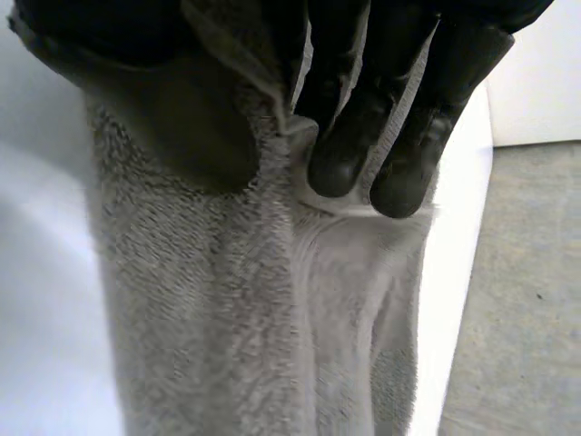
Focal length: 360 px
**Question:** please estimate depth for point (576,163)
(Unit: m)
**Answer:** 0.667 m from the camera.

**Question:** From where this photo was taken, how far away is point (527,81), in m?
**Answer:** It's 0.647 m away.

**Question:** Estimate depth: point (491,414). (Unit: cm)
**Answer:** Roughly 46.4 cm.

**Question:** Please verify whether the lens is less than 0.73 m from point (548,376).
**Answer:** Yes

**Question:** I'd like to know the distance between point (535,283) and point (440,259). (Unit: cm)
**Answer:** About 18.1 cm.

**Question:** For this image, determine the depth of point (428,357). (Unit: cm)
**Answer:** I'd say 46.3 cm.

